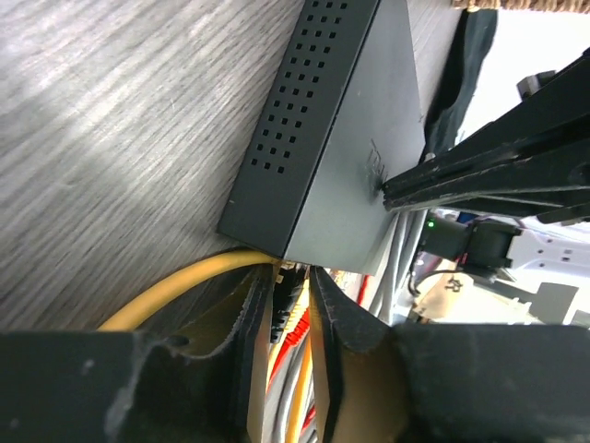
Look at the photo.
(1) What's the distance to the point at x=324, y=58 from the camera position?
Solution: Roughly 4.4 inches from the viewpoint.
(2) What's the depth to the point at x=60, y=205?
Solution: 2.8 inches from the camera.
(3) Which is the far one, the point at x=204, y=310 or the point at x=105, y=392?
Solution: My answer is the point at x=204, y=310.
